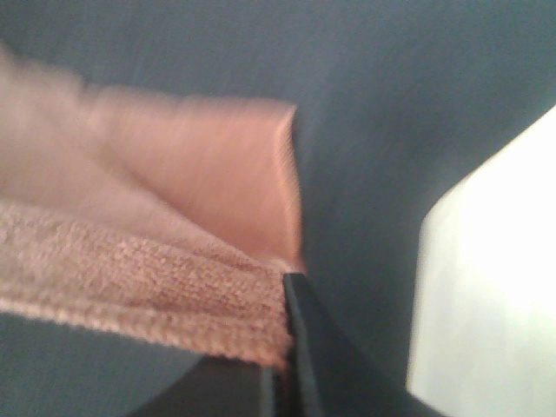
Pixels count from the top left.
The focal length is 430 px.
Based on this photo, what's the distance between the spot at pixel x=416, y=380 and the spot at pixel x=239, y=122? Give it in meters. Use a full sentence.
The distance from the spot at pixel x=416, y=380 to the spot at pixel x=239, y=122 is 0.215 meters.
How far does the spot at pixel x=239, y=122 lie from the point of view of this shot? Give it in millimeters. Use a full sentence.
The spot at pixel x=239, y=122 appears at a camera distance of 324 millimeters.
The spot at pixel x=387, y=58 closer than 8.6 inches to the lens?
nope
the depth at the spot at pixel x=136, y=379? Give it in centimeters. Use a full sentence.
The camera sees the spot at pixel x=136, y=379 at a depth of 26.3 centimeters.
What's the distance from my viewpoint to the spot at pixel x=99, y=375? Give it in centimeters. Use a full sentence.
The distance between the lens and the spot at pixel x=99, y=375 is 26.0 centimeters.
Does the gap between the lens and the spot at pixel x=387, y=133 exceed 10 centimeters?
yep
